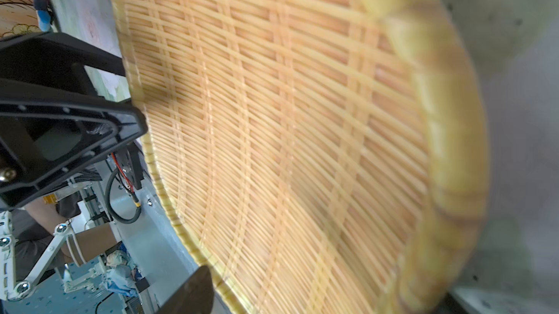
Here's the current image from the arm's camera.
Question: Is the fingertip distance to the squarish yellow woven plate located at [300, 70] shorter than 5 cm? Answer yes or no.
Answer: No

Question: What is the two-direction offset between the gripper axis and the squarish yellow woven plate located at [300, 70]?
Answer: 0.2 cm left / 6.6 cm up

